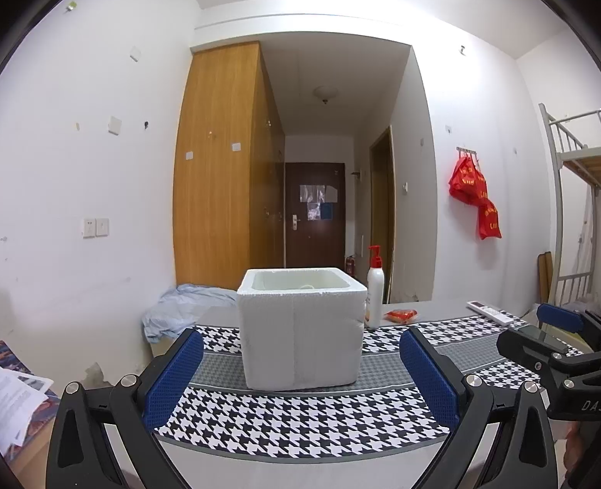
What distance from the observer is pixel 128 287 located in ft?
3.386

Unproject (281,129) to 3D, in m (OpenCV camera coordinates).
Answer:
(-0.295, -1.799, 3.391)

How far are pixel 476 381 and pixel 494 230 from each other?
6.089 feet

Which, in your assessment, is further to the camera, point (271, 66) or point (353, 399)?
point (271, 66)

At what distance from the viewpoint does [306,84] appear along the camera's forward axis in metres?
2.230

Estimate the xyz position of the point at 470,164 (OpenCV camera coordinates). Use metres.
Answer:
(1.193, -0.590, 1.290)

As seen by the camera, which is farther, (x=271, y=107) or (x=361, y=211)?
(x=361, y=211)

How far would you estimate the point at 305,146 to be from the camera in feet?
13.048

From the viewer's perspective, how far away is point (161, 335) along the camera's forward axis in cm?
105.8

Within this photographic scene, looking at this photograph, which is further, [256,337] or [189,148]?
[189,148]

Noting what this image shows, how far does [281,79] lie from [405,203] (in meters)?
1.833

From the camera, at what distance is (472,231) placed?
4.599ft

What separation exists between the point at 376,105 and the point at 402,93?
0.848 m

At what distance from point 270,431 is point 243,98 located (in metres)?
1.839

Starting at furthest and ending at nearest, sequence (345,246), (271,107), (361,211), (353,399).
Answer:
(345,246)
(361,211)
(271,107)
(353,399)

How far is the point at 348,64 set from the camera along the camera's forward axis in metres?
1.790

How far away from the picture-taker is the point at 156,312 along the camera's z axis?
116.9cm

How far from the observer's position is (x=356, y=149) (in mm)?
3721

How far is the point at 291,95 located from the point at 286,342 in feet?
9.655

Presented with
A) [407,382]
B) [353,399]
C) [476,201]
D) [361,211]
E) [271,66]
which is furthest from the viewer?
[361,211]

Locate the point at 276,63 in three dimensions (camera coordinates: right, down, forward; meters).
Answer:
(-0.228, -1.770, 1.815)

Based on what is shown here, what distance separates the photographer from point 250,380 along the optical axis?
11.96 inches

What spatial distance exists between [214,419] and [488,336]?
0.598 meters
